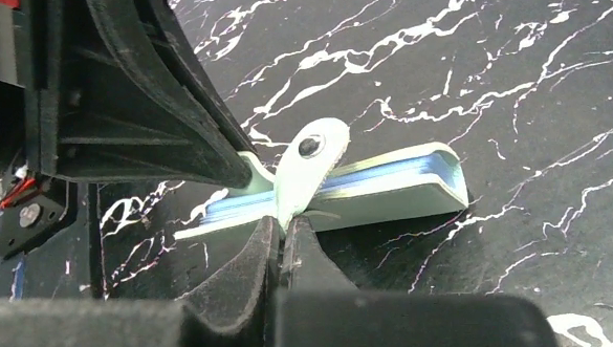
Prompt: From the camera, how far is the point at (505, 254)? In millimetres, please. Just the number.
Response: 188

Prompt: From the camera, how far is the point at (93, 107)? In millimetres, please. Just the number.
Response: 166

Prompt: From the camera, how far is the point at (300, 118)? In millimetres, please. Just the number.
Response: 283

Prompt: From the camera, how far is the point at (90, 210)? In millimetres, please. Just the number.
Response: 328

Prompt: From the camera, how far is the point at (400, 183)? In millimetres, please. Just the number.
Response: 158

Prompt: From the camera, how far is the point at (353, 299)? In millimetres, please. Just the number.
Response: 34

